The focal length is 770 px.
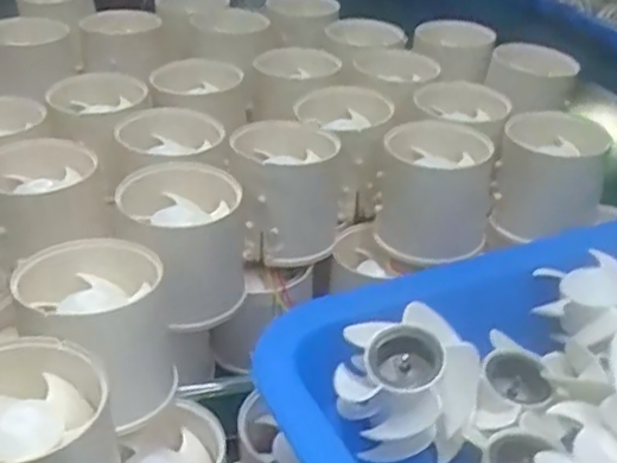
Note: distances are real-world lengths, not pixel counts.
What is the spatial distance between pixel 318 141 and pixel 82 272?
144 millimetres

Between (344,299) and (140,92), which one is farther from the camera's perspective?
(140,92)

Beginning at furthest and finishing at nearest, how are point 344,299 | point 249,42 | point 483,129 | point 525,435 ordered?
point 249,42, point 483,129, point 344,299, point 525,435

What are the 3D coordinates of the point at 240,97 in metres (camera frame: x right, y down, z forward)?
(-0.039, -0.077, 0.450)

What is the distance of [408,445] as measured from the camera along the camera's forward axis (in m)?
0.24

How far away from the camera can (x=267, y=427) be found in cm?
29.7

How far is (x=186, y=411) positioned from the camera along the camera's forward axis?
0.968ft

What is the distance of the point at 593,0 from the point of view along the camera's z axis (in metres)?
0.87

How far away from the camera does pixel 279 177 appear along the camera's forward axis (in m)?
0.34

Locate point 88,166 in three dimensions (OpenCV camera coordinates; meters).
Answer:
(-0.096, -0.028, 0.338)

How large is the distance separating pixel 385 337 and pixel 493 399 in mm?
43

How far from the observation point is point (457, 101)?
0.43 meters

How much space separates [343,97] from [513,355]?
194 millimetres

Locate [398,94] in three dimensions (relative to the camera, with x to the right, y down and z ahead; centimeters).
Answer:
(5.1, -7.8, 44.6)

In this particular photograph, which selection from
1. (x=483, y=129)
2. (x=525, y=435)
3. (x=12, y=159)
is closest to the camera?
(x=525, y=435)

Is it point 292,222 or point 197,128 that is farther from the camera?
point 197,128

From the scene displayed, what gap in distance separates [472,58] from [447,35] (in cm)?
4.2

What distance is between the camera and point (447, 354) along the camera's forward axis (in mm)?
237

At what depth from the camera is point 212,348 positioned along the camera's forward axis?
37.1 cm

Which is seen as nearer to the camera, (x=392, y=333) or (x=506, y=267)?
(x=392, y=333)

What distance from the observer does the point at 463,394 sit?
23.8 cm

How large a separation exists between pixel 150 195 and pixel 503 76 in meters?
0.25

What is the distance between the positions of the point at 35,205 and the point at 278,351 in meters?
0.13
